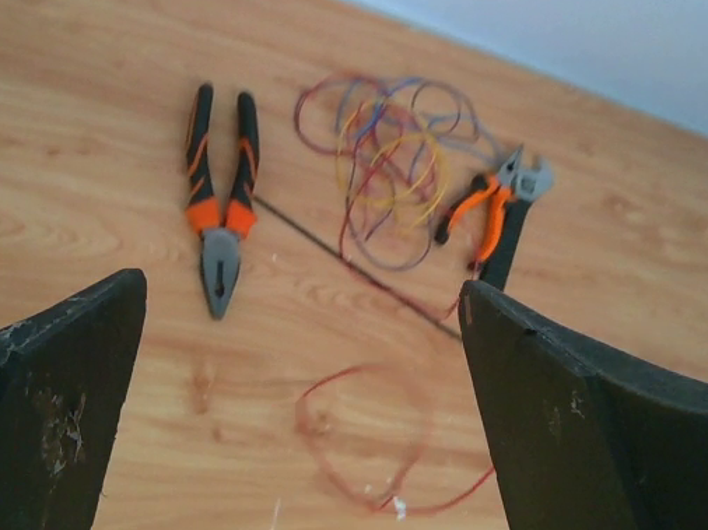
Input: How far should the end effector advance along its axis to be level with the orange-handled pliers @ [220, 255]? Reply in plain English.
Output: Along the gripper's pointing direction, the orange-handled pliers @ [220, 255] lies ahead of the fingertips by 16.0 centimeters.
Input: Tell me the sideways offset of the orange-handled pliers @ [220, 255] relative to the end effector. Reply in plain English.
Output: In the left-right direction, the orange-handled pliers @ [220, 255] is displaced from the claw by 6.4 centimeters left.
